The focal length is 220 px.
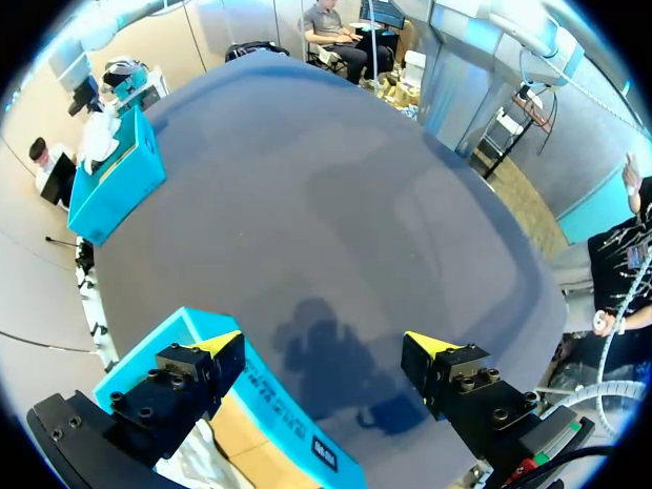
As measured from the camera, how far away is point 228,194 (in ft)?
1.42

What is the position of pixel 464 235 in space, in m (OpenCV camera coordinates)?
(0.288, -0.022, 0.401)

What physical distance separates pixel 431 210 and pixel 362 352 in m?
0.31

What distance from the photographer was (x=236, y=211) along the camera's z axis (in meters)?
0.42

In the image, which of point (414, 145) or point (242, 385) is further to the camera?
point (414, 145)

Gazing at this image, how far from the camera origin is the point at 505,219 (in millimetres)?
419

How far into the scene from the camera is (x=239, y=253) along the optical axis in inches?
15.09

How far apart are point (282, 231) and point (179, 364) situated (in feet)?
1.14

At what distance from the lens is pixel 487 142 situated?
142.0cm

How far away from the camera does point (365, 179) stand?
445 mm

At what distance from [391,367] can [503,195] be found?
1.84m

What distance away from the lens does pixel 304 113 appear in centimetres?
53.2

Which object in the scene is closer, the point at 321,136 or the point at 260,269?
the point at 260,269

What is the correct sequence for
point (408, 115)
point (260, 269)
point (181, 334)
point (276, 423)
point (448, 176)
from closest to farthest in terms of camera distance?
point (276, 423) → point (181, 334) → point (260, 269) → point (448, 176) → point (408, 115)

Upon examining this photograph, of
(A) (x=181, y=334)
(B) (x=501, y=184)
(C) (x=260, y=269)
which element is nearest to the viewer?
(A) (x=181, y=334)

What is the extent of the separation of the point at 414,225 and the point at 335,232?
0.508 feet

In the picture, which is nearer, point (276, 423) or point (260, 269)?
point (276, 423)

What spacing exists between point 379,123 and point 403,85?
5.189 ft

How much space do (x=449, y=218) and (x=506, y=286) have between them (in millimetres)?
203

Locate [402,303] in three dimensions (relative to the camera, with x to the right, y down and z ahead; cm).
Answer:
(12.9, 9.9, 35.3)

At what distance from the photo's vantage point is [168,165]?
476mm

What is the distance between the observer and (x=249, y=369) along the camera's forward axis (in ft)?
0.82

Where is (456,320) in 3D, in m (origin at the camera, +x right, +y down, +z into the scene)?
(0.240, 0.136, 0.339)
